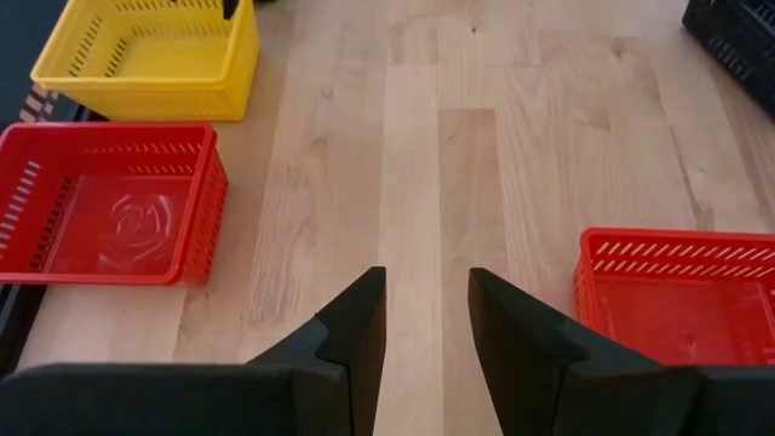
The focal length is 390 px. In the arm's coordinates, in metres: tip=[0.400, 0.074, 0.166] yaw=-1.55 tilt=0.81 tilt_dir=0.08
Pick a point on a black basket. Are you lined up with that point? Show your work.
Black basket: pixel (730, 24)
Where the gripper would land, going straight down: (421, 363)
Gap right in the picture ≈ 0.254 m
Gap up in the picture ≈ 0.249 m
Picture right, in the arm's axes = (cos(yaw), sin(yaw)) = (cos(-1.55), sin(-1.55)) = (0.021, -1.000)
Picture up, in the arm's axes = (-sin(yaw), cos(yaw)) = (1.000, 0.021)
Move = gap right * picture right + gap up * picture up = 0.254 * (0.021, -1.000) + 0.249 * (1.000, 0.021) = (0.254, -0.249) m
Goal = tip + move = (0.400, 0.074) + (0.254, -0.249) = (0.654, -0.175) m
Length of the move = sqrt(0.254^2 + (-0.249)^2) = 0.356 m
Lined up (within 0.02 m)? 0.356 >= 0.02, so no
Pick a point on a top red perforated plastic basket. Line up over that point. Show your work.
Top red perforated plastic basket: pixel (114, 187)
Where the gripper would land, going straight down: (421, 363)
Gap right in the picture ≈ -0.242 m
Gap up in the picture ≈ 0.132 m
Picture right, in the arm's axes = (cos(yaw), sin(yaw)) = (cos(-1.55), sin(-1.55)) = (0.021, -1.000)
Picture up, in the arm's axes = (-sin(yaw), cos(yaw)) = (1.000, 0.021)
Move = gap right * picture right + gap up * picture up = -0.242 * (0.021, -1.000) + 0.132 * (1.000, 0.021) = (0.127, 0.245) m
Goal = tip + move = (0.400, 0.074) + (0.127, 0.245) = (0.527, 0.319) m
Length of the move = sqrt(0.127^2 + 0.245^2) = 0.276 m
Lined up to begin with (within 0.02 m)? 0.276 >= 0.02, so no
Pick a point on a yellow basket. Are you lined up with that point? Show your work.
Yellow basket: pixel (149, 59)
Where the gripper would land, going straight down: (421, 363)
Gap right in the picture ≈ -0.247 m
Gap up in the picture ≈ 0.268 m
Picture right, in the arm's axes = (cos(yaw), sin(yaw)) = (cos(-1.55), sin(-1.55)) = (0.021, -1.000)
Picture up, in the arm's axes = (-sin(yaw), cos(yaw)) = (1.000, 0.021)
Move = gap right * picture right + gap up * picture up = -0.247 * (0.021, -1.000) + 0.268 * (1.000, 0.021) = (0.263, 0.253) m
Goal = tip + move = (0.400, 0.074) + (0.263, 0.253) = (0.663, 0.327) m
Length of the move = sqrt(0.263^2 + 0.253^2) = 0.365 m
Lined up (within 0.02 m)? 0.365 >= 0.02, so no
